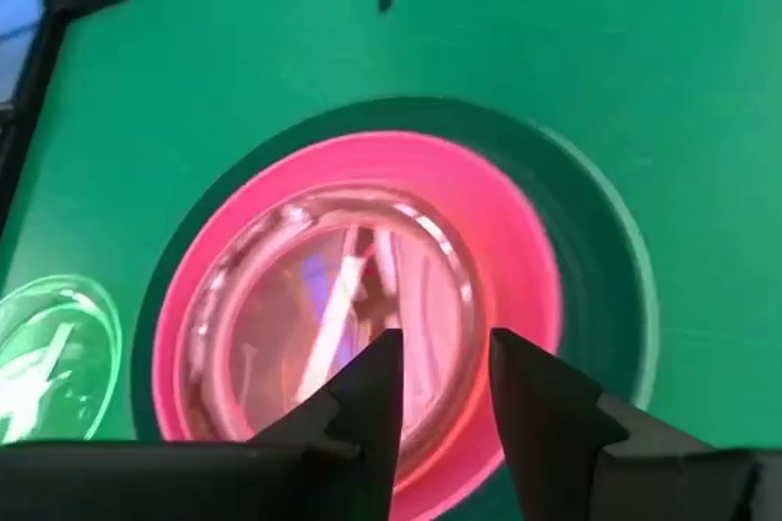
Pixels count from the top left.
If we only count the gripper's forward direction, how far is the pink plate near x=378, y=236 from the fingertips?
(A) 2.4 in
(B) 3.5 in
(C) 5.2 in
(D) 1.6 in
=> C
Sideways distance, fingertips to the pink plate?
(A) right 0.9 in
(B) left 0.9 in
=> B
